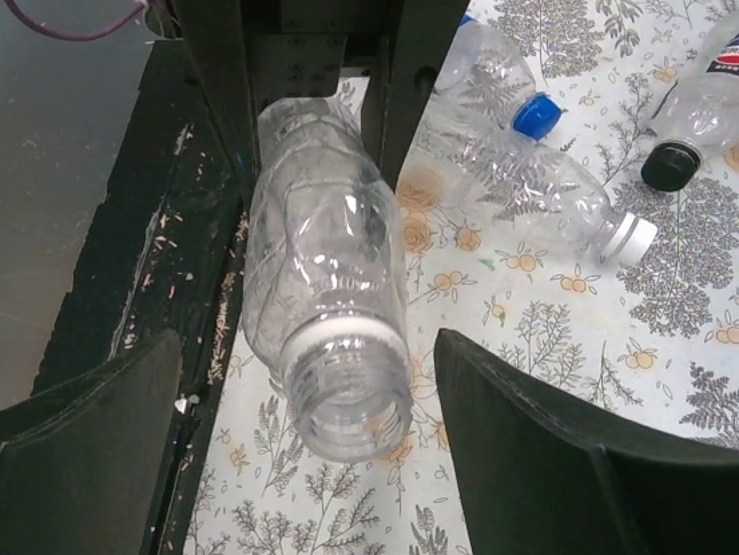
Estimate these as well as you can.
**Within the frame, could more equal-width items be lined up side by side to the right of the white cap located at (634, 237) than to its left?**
No.

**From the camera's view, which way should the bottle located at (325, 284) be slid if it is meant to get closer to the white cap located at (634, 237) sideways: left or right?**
Right.

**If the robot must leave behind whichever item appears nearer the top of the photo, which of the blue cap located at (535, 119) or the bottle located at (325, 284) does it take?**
The bottle.

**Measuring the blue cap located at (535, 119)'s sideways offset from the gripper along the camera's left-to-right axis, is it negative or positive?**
Positive.

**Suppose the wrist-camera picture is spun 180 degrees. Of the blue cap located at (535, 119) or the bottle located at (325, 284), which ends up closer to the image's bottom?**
The blue cap.

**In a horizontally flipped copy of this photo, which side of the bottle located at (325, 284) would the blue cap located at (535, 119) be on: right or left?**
Left.

